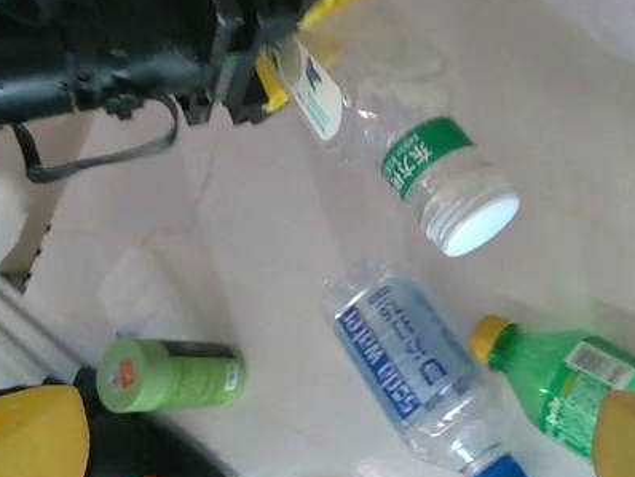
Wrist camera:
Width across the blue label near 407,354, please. 2.3 inches or so.
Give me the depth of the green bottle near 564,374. Estimated at 12.8 inches.
